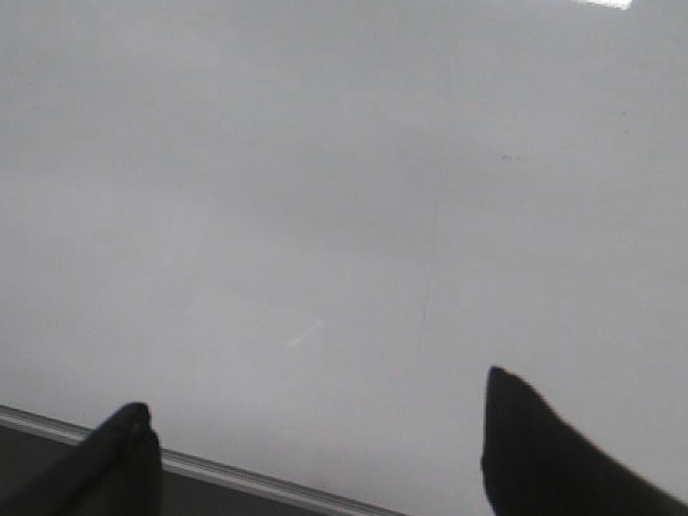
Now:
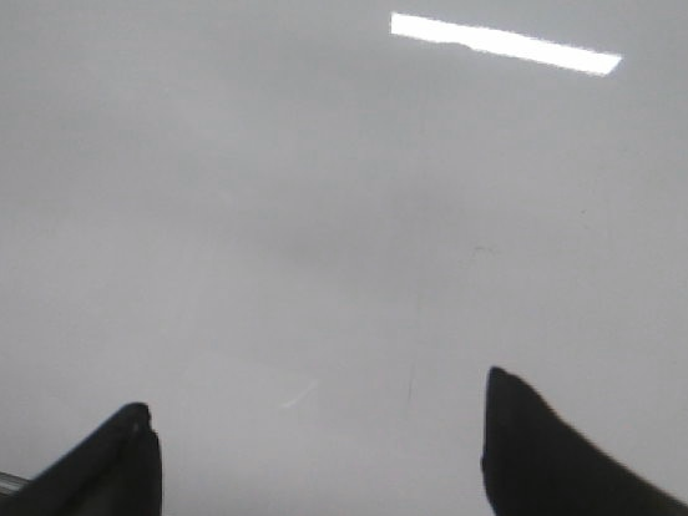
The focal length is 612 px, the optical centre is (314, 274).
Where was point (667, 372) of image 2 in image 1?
out of view
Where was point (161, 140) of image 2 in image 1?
[150, 35]
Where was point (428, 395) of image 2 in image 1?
[443, 322]
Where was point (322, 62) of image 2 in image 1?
out of view
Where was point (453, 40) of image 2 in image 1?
out of view
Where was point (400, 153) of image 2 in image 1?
[420, 47]
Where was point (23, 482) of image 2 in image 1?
[18, 413]
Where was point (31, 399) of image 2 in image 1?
[22, 327]
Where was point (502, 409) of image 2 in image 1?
on the gripper
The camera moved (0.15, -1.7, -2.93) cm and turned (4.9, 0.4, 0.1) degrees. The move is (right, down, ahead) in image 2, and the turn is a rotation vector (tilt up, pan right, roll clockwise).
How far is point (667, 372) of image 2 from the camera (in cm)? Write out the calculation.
Match in image 1: out of view, so can't triangulate
Depth by eye ~ 34.3 cm
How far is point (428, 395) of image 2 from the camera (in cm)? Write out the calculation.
Match in image 1: (443, 322)
Lens distortion: small
Without the rotation = (443, 322) rotated by (-4.9, -0.4, -0.1) degrees = (440, 375)
Parallax in y = 375 - 395 = -20 px
Pixels from centre = 375 - 274 = 101 px
Depth = (focal length * move down - pixels from centre * move ahead) / parallax = (612 * (-1.7) - 101 * (-2.93)) / (-20) = (-1040.4 - (-295.93)) / (-20) = -744.47 / (-20) = 37.2 cm
